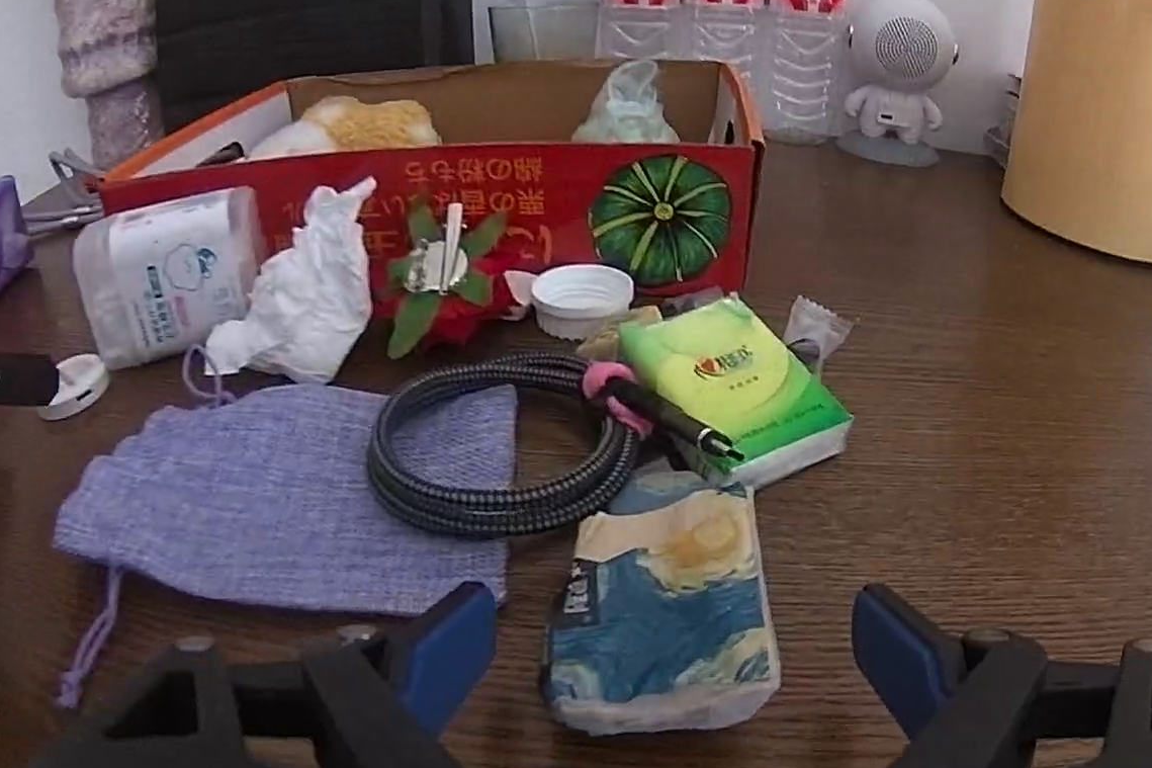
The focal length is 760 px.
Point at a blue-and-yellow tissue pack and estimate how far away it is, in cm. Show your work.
Position in the image: (661, 625)
Edges: (559, 606), (767, 595)
Apparent size = √((767 − 559)² + (606 − 595)²) = 208 px
Actual size ≈ 4.6 cm
Depth = focal length × actual size / apparent size = 760 × 4.6 / 208 = 16.8 cm
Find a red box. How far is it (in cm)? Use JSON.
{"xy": [515, 216], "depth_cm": 30.1}
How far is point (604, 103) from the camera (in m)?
0.420
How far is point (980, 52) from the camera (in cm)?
54.1
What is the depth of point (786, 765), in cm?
15.2
